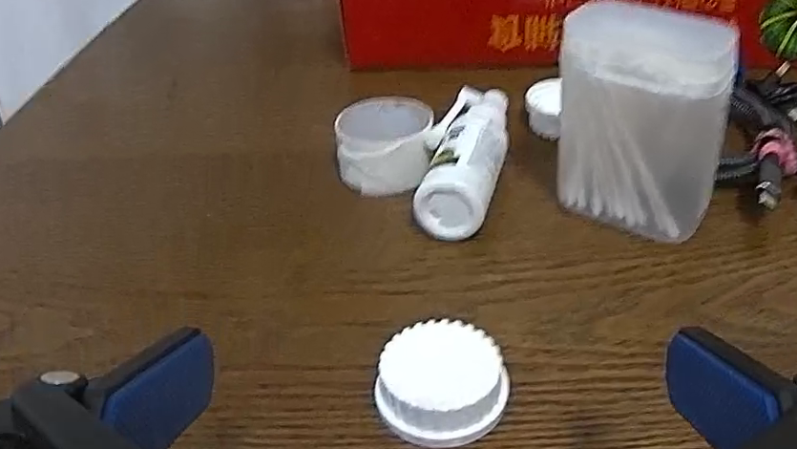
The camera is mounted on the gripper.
Question: Is the untouched white cap @ <441, 381> wider than 7 centimetres in width? (yes/no)
Answer: No

Question: Judging by the photo, is the untouched white cap @ <441, 381> more to the left or more to the right than the cotton swab box @ <642, 118>?
Answer: Left

Question: quick one: in the image, would the cotton swab box @ <642, 118> go down or up to get to the untouched white cap @ <441, 381>?
Answer: Down

